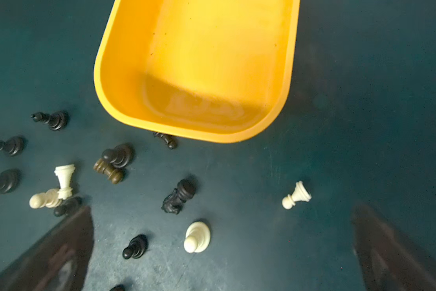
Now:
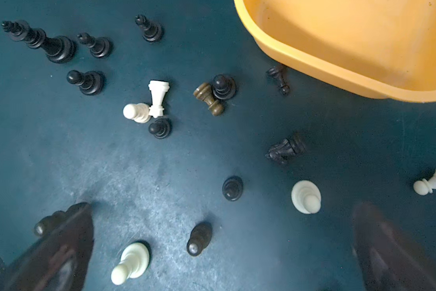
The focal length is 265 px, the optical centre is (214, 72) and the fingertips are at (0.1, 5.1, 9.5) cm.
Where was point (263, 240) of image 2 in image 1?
[169, 286]
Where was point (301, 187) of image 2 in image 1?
[191, 230]
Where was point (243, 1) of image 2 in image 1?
[104, 89]
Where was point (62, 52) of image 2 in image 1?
out of view
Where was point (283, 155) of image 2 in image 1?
[174, 204]
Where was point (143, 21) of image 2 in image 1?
[41, 117]
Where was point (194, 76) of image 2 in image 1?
[97, 151]
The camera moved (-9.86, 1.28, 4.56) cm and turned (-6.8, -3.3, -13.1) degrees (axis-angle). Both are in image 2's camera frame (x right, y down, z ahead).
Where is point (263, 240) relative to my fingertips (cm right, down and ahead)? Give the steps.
Same point in image 1: (169, 286)
Lens distortion: small
Without the rotation = (169, 286) rotated by (6.8, 3.3, 13.1) degrees = (148, 224)
Disparity in x = 148 - 263 = -115 px
Pixels from centre = 148 - 214 = -66 px
Depth = (focal length * move right - pixels from centre * move ahead) / disparity = (265 * (-9.86) - (-66) * 4.56) / (-115) = (-2612.9 - (-300.96)) / (-115) = -2311.94 / (-115) = 20.1 cm
Right of the camera ~ 3.7 cm
Down from the camera ~ 11.9 cm
Offset = (right, down, depth) - fingertips = (3.7, 11.9, 20.1) - (0.1, 5.1, 9.5) = (3.6, 6.8, 10.6) cm
Would closing now pinch that exact spot? no
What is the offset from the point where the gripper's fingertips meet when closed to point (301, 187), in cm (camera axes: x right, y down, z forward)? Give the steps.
Same point in image 1: (191, 230)
Lens distortion: small
Without the rotation = (191, 230) rotated by (6.8, 3.3, 13.1) degrees = (178, 183)
Disparity in x = 178 - 301 = -123 px
Pixels from centre = 178 - 214 = -36 px
Depth = (focal length * move right - pixels from centre * move ahead) / disparity = (265 * (-9.86) - (-36) * 4.56) / (-123) = (-2612.9 - (-164.16)) / (-123) = -2448.74 / (-123) = 19.9 cm
Right of the camera ~ 6.6 cm
Down from the camera ~ 8.1 cm
Offset = (right, down, depth) - fingertips = (6.6, 8.1, 19.9) - (0.1, 5.1, 9.5) = (6.5, 3.0, 10.4) cm
Would closing now pinch that exact spot? no
